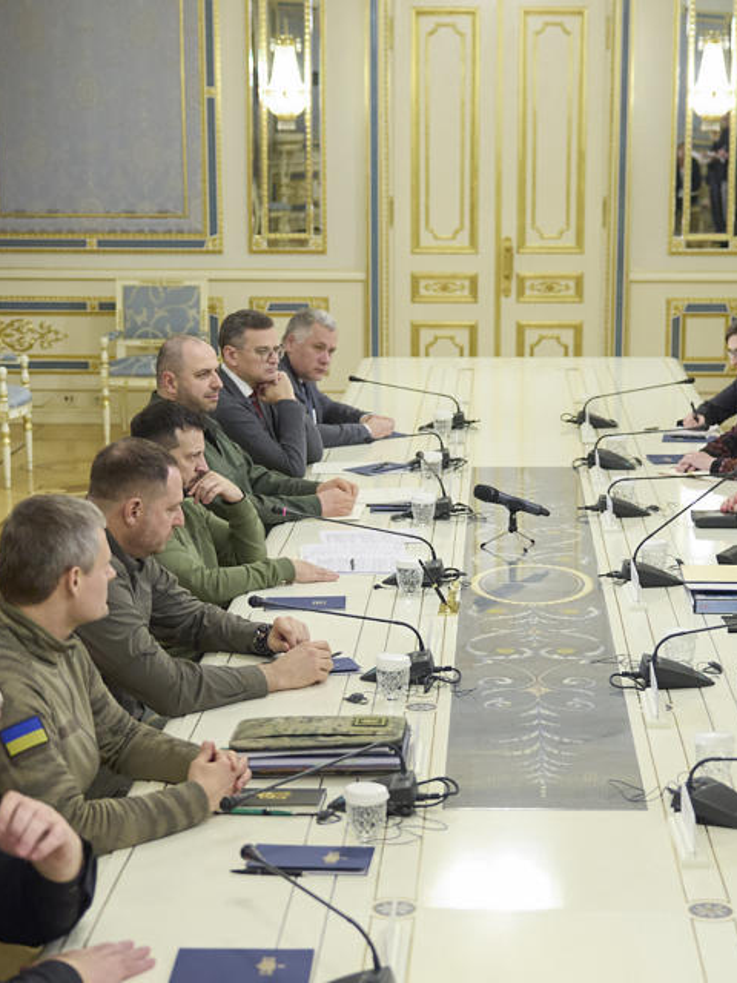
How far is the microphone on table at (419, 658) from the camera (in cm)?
335.5
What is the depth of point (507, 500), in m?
4.352
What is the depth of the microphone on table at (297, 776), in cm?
283.6
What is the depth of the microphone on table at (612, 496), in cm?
486.7
